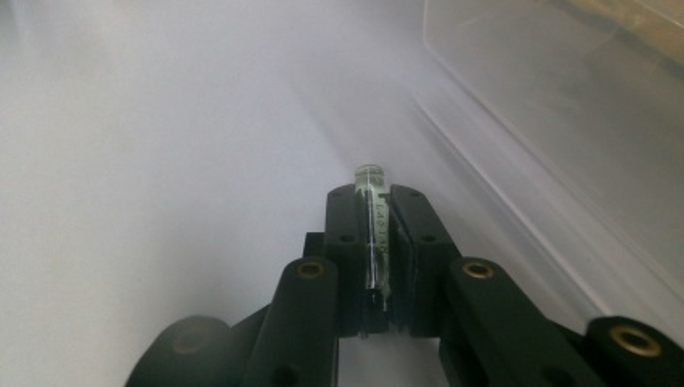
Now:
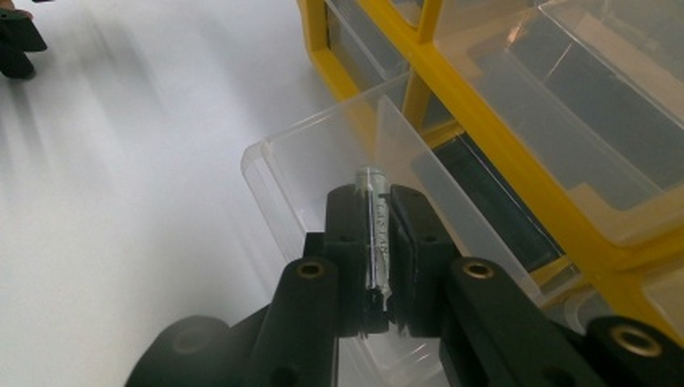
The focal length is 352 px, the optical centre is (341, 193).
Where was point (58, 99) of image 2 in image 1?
out of view
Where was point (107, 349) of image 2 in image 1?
[83, 304]
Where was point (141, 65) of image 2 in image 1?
out of view
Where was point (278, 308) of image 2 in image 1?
on the gripper
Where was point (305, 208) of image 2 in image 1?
[428, 68]
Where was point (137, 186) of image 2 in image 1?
[148, 59]
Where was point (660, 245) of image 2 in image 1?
out of view
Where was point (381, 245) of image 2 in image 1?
moved
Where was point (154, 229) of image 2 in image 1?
[171, 113]
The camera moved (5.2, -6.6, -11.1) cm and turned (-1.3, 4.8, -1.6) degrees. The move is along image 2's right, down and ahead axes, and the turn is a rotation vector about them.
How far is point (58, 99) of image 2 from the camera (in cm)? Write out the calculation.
In image 1: out of view, so can't triangulate
Estimated depth ~ 31.0 cm
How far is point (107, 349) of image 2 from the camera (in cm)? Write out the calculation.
In image 1: (83, 304)
Lens distortion: small
Without the rotation = (83, 304) rotated by (1.3, -4.8, 1.6) degrees = (33, 295)
Shift in x = 33 - 107 = -74 px
Pixels from centre = 33 - 341 = -308 px
Depth = (focal length * move right - pixels from centre * move ahead) / shift = (352 * 5.2 - (-308) * (-11.1)) / (-74) = (1830.4 - 3418.8) / (-74) = -1588.4 / (-74) = 21.5 cm
